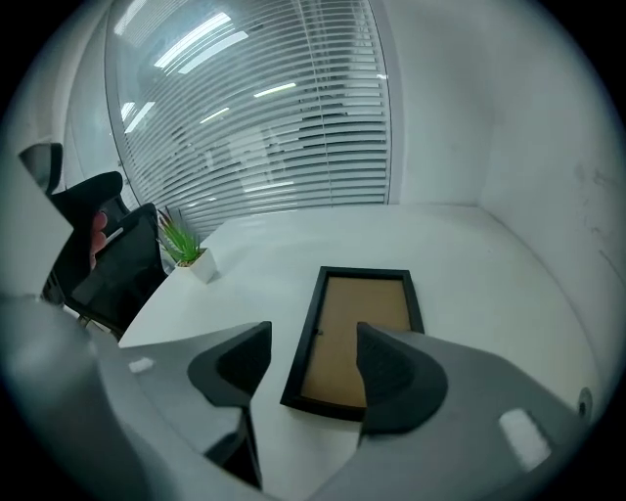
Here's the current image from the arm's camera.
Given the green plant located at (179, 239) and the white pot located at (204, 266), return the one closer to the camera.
the green plant
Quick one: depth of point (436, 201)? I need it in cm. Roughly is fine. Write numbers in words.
thirty-four centimetres
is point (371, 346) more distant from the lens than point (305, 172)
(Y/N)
N
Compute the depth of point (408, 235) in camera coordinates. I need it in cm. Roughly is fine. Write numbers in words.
twenty-four centimetres
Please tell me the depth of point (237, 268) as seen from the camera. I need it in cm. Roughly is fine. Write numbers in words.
twenty-four centimetres
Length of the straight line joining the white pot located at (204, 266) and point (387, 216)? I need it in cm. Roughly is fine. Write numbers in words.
thirty-eight centimetres
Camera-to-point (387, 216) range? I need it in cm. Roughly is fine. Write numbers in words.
thirty-one centimetres
